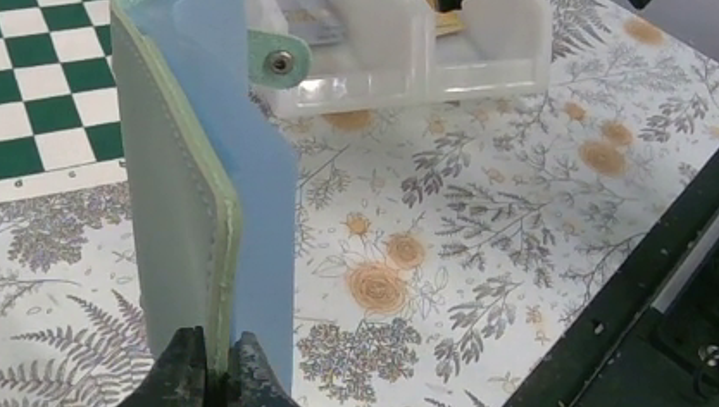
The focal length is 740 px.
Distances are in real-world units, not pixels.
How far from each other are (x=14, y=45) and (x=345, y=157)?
0.277 m

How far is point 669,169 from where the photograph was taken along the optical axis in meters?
0.676

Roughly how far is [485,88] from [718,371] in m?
0.262

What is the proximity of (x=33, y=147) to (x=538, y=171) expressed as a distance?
0.392 metres

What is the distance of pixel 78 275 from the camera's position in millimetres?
444

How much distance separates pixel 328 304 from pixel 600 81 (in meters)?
0.386

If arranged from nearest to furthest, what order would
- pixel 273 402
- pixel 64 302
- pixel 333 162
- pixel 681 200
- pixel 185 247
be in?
pixel 273 402
pixel 185 247
pixel 64 302
pixel 333 162
pixel 681 200

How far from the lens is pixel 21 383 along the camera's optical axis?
1.273 ft

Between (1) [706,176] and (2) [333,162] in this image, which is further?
(1) [706,176]

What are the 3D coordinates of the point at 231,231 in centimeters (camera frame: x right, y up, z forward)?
(-1.9, -0.4, 10.9)

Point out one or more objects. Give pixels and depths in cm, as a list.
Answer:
- card holder (190, 202): 12.3 cm

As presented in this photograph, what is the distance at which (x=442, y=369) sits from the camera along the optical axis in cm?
47.8

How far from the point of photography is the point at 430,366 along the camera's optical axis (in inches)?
18.84

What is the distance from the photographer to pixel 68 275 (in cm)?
44.2

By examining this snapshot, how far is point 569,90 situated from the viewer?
71.4cm

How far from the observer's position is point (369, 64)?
642 mm

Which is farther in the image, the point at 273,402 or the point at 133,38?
the point at 133,38

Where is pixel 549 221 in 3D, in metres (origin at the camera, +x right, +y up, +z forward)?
(0.139, -0.015, 0.594)
